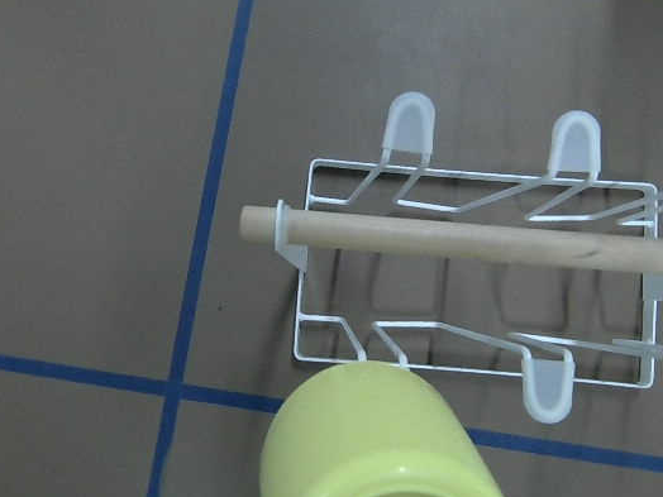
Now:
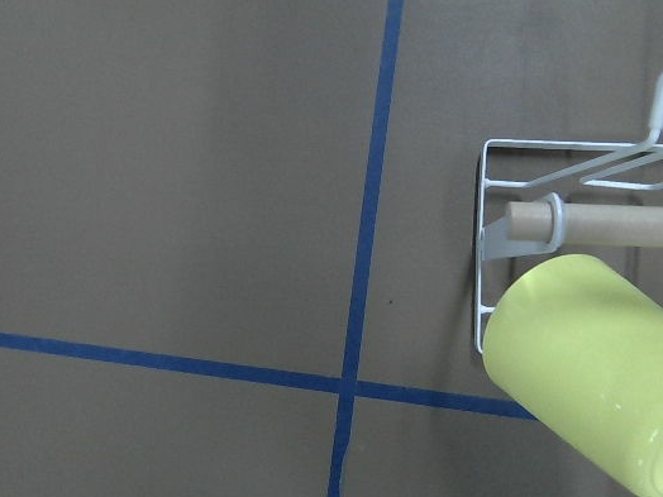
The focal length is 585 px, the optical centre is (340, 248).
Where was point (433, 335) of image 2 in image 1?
[257, 341]
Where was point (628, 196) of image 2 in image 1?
[441, 217]
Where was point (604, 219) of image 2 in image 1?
[320, 224]
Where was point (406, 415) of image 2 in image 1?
[228, 417]
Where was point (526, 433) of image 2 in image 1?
hidden
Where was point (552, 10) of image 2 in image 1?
[381, 46]
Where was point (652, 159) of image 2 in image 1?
[460, 185]
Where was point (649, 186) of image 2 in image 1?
[455, 209]
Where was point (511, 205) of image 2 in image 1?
[243, 208]
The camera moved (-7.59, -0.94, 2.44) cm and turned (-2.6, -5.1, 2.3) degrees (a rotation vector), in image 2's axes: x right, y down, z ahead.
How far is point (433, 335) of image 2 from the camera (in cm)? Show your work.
Same point in image 1: (257, 341)
Lens distortion: small
Corrected for the turn = (257, 341) rotated by (2.6, 5.1, -2.3) degrees = (313, 315)
Disparity in x = 313 - 433 = -120 px
Pixels from centre = 313 - 340 = -27 px
Depth = (focal length * move right - pixels from centre * move ahead) / disparity = (585 * (-7.59) - (-27) * 2.44) / (-120) = (-4440.15 - (-65.88)) / (-120) = -4374.27 / (-120) = 36.5 cm
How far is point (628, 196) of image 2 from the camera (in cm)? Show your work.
Same point in image 1: (441, 217)
Lens distortion: small
Corrected for the turn = (441, 217) rotated by (2.6, 5.1, -2.3) degrees = (494, 184)
Disparity in x = 494 - 628 = -134 px
Pixels from centre = 494 - 340 = 154 px
Depth = (focal length * move right - pixels from centre * move ahead) / disparity = (585 * (-7.59) - 154 * 2.44) / (-134) = (-4440.15 - 375.76) / (-134) = -4815.91 / (-134) = 35.9 cm
